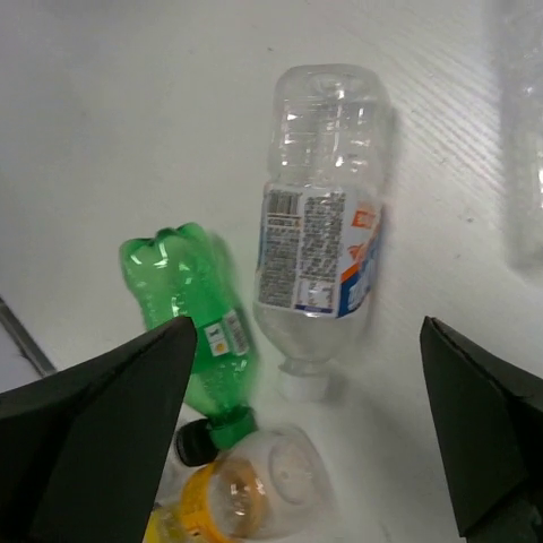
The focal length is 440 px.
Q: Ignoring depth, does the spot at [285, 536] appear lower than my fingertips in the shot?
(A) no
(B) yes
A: (B) yes
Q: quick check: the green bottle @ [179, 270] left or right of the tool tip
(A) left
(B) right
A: (A) left
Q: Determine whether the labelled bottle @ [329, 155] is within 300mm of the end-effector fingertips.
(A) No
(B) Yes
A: (B) Yes
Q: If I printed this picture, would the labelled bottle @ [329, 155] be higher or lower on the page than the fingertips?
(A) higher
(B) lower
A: (A) higher
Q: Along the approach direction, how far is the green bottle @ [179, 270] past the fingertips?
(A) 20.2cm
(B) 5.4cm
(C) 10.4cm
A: (C) 10.4cm
